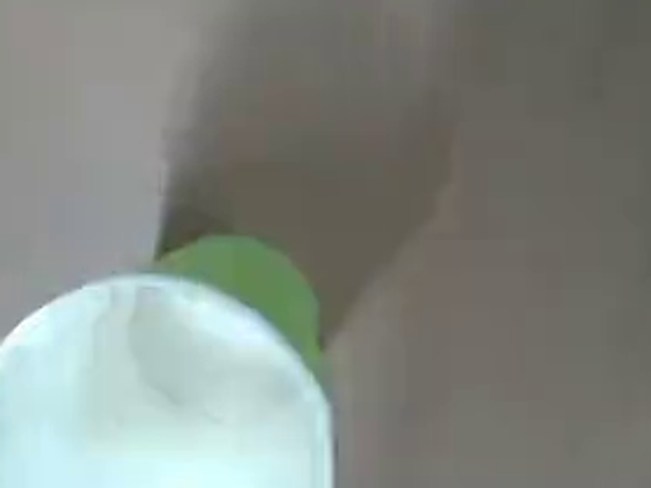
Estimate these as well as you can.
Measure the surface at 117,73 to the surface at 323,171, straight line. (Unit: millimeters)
approximately 63 mm
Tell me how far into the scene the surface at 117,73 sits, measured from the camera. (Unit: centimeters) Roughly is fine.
approximately 25 cm
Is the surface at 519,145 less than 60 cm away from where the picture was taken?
yes
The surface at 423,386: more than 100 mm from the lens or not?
yes
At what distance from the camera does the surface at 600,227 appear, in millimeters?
approximately 249 mm
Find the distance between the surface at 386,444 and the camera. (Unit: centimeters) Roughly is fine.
approximately 27 cm
